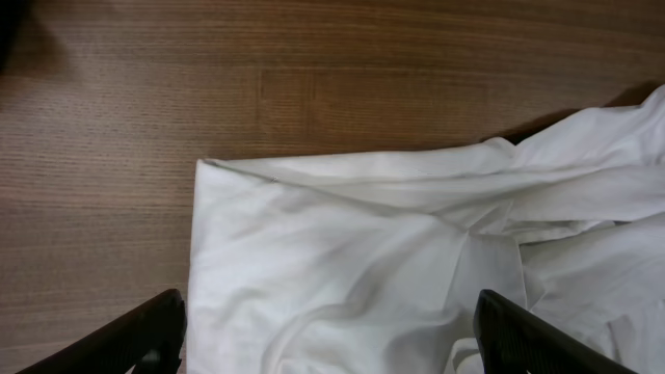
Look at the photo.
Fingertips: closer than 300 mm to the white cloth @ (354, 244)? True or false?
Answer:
True
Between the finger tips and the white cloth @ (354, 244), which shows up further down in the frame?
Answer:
The finger tips
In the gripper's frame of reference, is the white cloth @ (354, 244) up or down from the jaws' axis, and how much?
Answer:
76 mm down
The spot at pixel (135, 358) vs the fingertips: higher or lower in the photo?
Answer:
Lower
